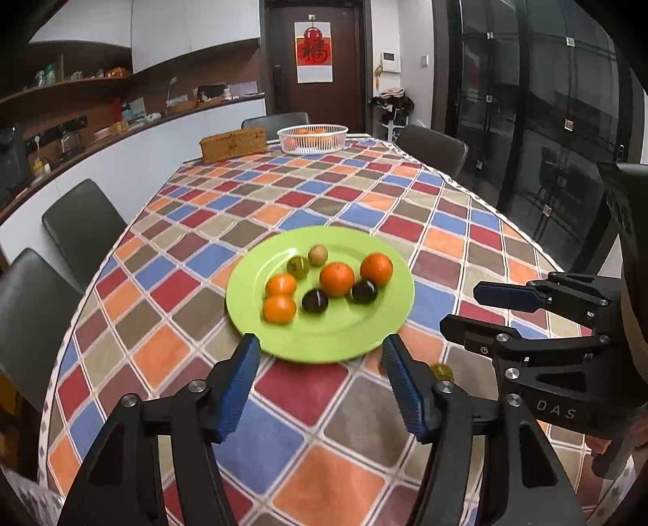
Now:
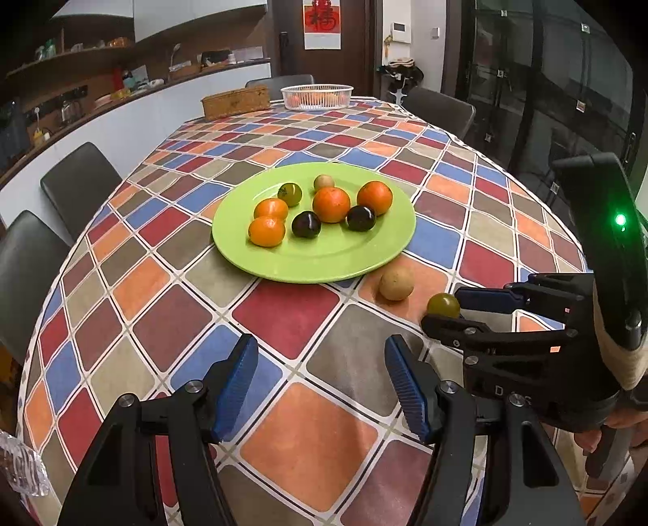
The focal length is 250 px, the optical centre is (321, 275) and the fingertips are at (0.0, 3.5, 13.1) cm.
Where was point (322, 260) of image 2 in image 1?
[331, 337]
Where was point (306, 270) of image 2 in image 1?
[317, 348]
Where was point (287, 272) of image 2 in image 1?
[300, 350]
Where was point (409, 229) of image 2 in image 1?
[408, 299]
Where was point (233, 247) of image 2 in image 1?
[248, 322]
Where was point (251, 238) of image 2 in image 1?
[265, 315]
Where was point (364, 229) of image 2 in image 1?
[368, 302]
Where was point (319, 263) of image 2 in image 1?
[328, 340]
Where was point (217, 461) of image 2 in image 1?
[254, 510]
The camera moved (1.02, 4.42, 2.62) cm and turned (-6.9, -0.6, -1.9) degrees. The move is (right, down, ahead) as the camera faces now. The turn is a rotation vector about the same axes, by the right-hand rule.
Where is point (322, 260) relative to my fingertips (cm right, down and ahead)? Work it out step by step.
Same point in image 1: (331, 337)
Lens distortion: small
With the camera's turn undone = (331, 337) rotated by (6.9, 0.6, 1.9) degrees = (332, 306)
Parallax in y = 306 − 260 = 46 px
Pixels from centre = 306 − 275 = 31 px
Depth = (focal length × move down − pixels from centre × move ahead) ÷ parallax = (250 × 4.42 − 31 × 2.62) ÷ 46 = (1105 − 81.22) ÷ 46 = 1023.78 ÷ 46 = 22.3 cm
Right of the camera = (x − centre x) × depth ÷ focal length = (322 − 321) × 22.3 ÷ 250 = 0.1 cm
Down from the camera = (y − centre y) × depth ÷ focal length = (260 − 275) × 22.3 ÷ 250 = -1.3 cm
From the fingertips = (right, down, depth) − fingertips = (0.1, -1.3, 22.3) − (0.0, 3.5, 13.1) = (0.1, -4.8, 9.2) cm
Between the fingers? no
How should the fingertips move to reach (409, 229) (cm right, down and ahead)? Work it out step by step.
Same point in image 1: (408, 299)
Lens distortion: too large to triangulate
Estimated depth ≈ 22.9 cm
Right of the camera ≈ 8.5 cm
Down from the camera ≈ -4.5 cm
From the fingertips = (right, down, depth) − fingertips = (8.5, -4.5, 22.9) − (0.0, 3.5, 13.1) = (8.5, -8.0, 9.8) cm
Between the fingers? no
